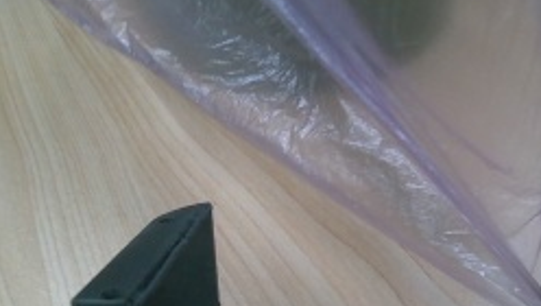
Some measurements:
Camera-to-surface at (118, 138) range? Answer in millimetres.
about 220 millimetres
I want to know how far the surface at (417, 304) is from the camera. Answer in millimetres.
about 150 millimetres
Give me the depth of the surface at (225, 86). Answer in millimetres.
about 229 millimetres
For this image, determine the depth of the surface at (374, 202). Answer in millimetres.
about 178 millimetres
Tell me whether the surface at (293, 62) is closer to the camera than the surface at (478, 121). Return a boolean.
false
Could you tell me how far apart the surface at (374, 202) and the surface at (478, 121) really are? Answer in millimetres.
about 62 millimetres
